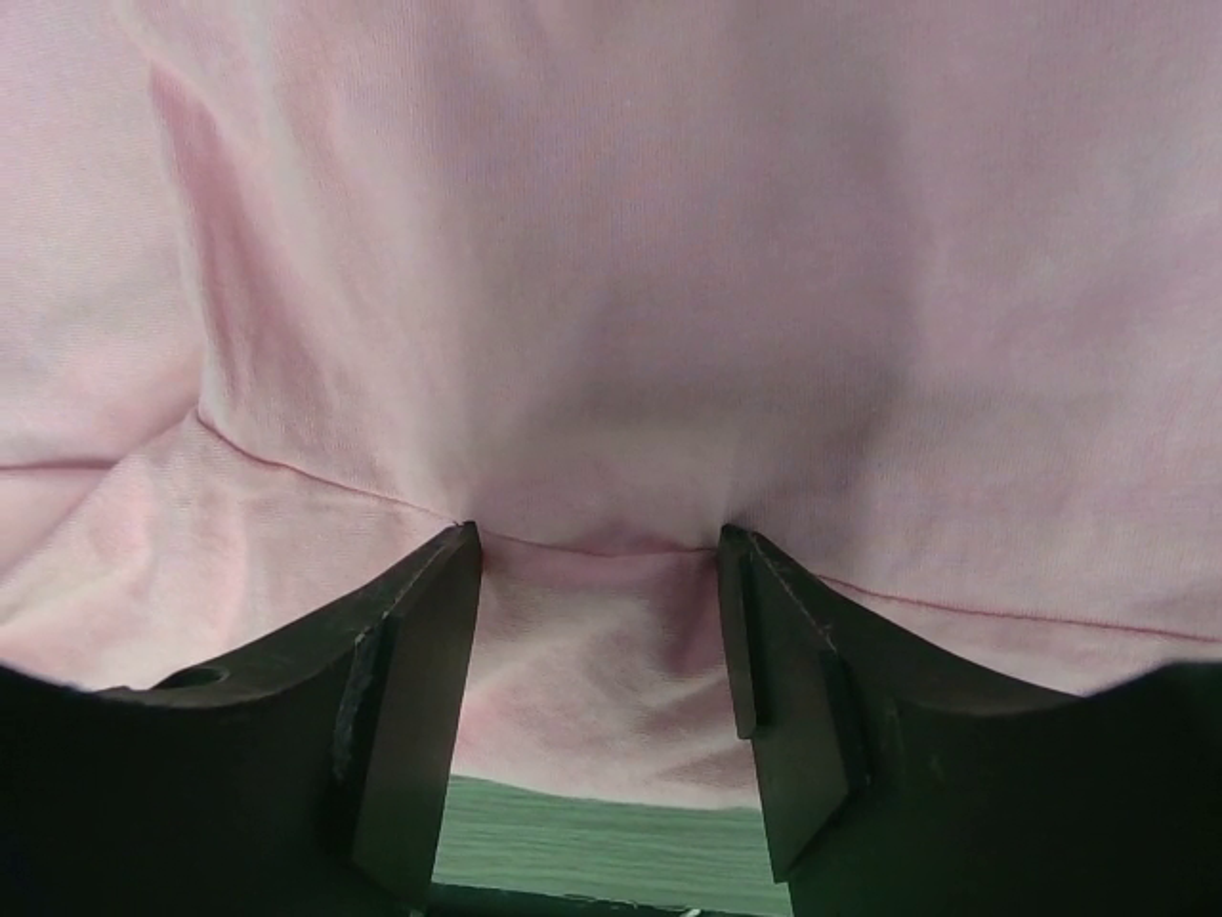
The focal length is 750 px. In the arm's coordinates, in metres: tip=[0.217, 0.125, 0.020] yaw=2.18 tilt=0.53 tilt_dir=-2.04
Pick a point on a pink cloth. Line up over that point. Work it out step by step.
Pink cloth: at (600, 281)
Going straight down, the gripper lands at: (607, 534)
Gap right in the image ~ -0.001 m
Gap up in the image ~ 0.052 m
Image right, in the arm's axes = (cos(yaw), sin(yaw)) = (cos(2.18), sin(2.18)) = (-0.572, 0.820)
Image up, in the arm's axes = (-sin(yaw), cos(yaw)) = (-0.820, -0.572)
Move = gap right * image right + gap up * image up = -0.001 * (-0.572, 0.820) + 0.052 * (-0.820, -0.572) = (-0.042, -0.031) m
Target = tip + move = (0.217, 0.125) + (-0.042, -0.031) = (0.175, 0.094) m
Length of the move = sqrt((-0.042)**2 + (-0.031)**2) = 0.052 m
Lined up already (within 0.02 m)? 0.052 >= 0.02, so no
